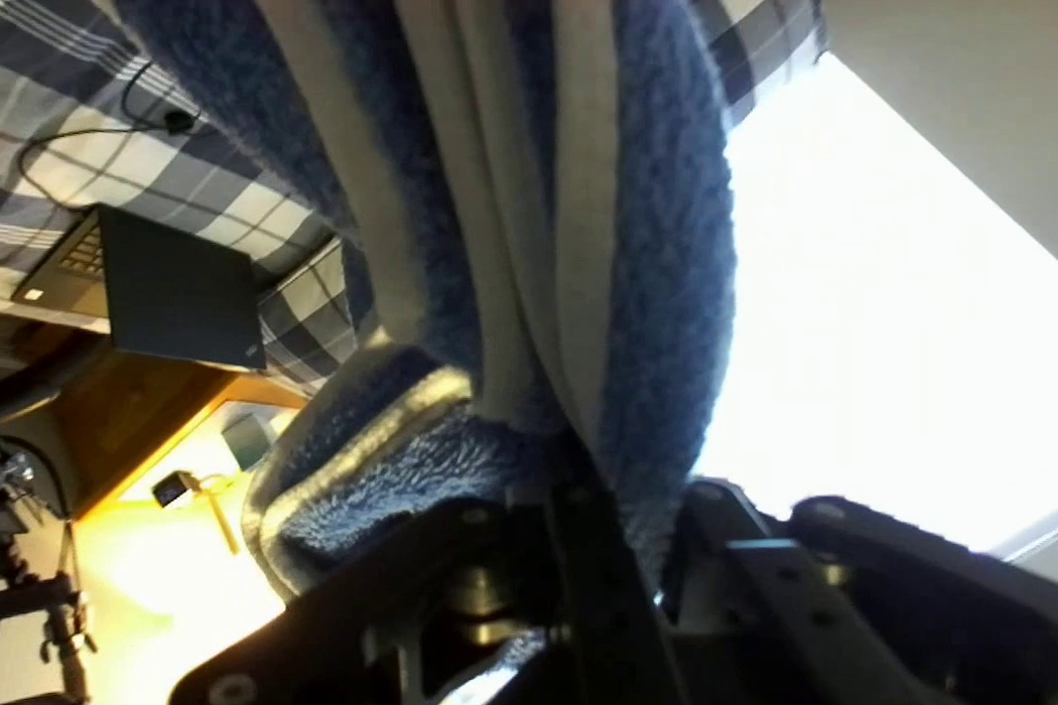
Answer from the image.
Is a left pan the correct fix for the laptop being off-centre? Yes
Would a small pan to the left move the laptop closer to the edge of the picture? No
